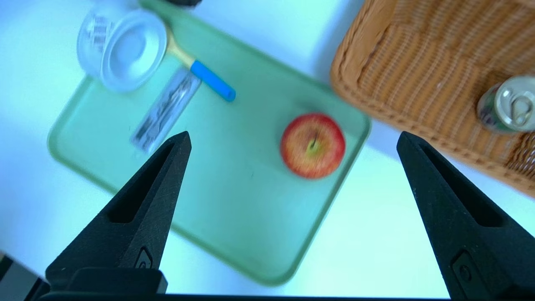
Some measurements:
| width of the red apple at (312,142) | 0.07 m |
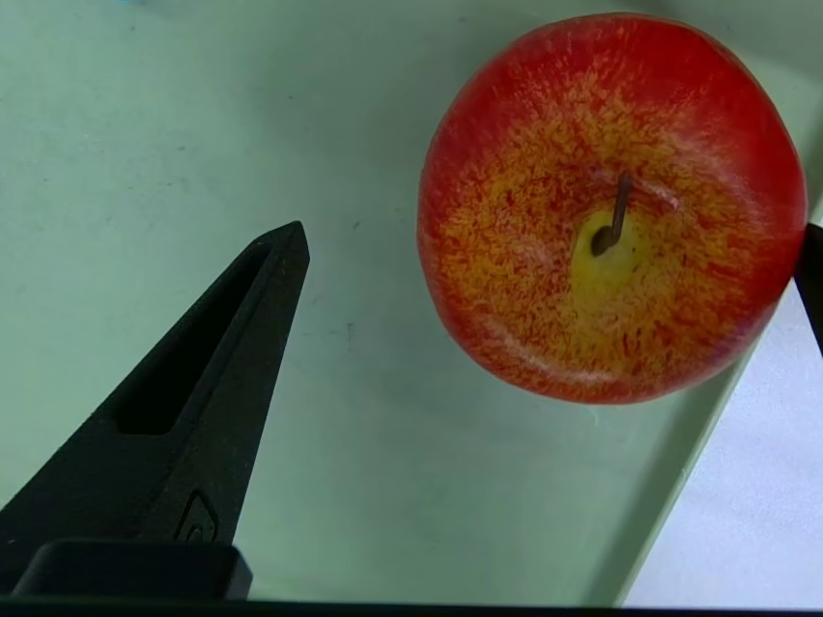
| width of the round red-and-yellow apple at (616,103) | 0.07 m |
